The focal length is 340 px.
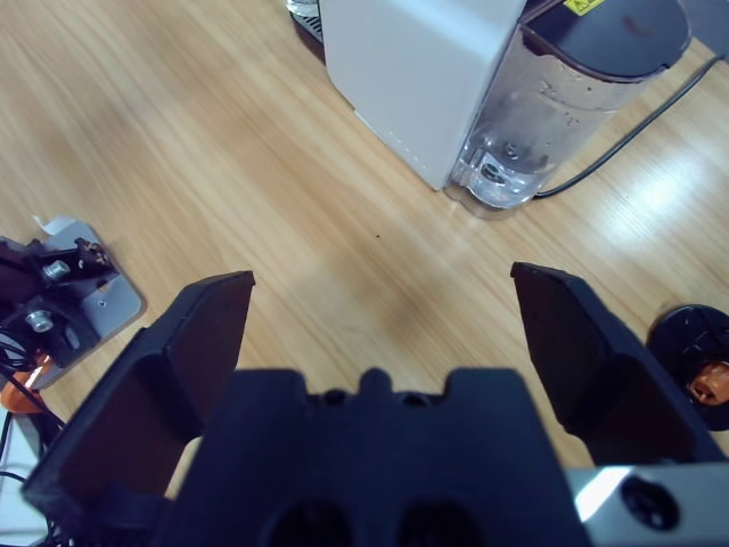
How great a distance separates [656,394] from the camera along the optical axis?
6.4 centimetres

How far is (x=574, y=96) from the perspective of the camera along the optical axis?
18.2 centimetres

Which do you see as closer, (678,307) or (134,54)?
(678,307)

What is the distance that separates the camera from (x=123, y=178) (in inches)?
12.73

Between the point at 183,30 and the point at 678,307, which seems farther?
the point at 183,30

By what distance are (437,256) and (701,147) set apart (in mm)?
331

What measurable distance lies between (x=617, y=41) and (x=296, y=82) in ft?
0.975

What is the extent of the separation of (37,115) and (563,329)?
1.677 feet

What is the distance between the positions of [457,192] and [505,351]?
6.00 inches

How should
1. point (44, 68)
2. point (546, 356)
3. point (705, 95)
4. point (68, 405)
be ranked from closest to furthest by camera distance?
point (546, 356)
point (68, 405)
point (44, 68)
point (705, 95)

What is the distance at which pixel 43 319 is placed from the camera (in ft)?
0.813

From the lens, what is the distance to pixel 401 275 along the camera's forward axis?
310 mm

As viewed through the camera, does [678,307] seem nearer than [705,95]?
Yes

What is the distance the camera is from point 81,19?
0.374 m

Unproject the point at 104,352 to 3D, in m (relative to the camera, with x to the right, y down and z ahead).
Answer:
(-0.225, 0.053, 0.281)

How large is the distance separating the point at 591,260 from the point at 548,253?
0.042 meters

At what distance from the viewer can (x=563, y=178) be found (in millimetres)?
344

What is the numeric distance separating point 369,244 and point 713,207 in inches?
14.26

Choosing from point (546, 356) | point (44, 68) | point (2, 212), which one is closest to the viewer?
point (546, 356)

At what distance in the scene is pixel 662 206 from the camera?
34.0 centimetres

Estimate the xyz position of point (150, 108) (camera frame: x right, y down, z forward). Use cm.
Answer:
(-22.9, -18.7, 34.5)

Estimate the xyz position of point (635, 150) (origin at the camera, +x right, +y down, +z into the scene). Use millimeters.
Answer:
(279, -148, 357)

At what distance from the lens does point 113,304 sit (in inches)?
11.17
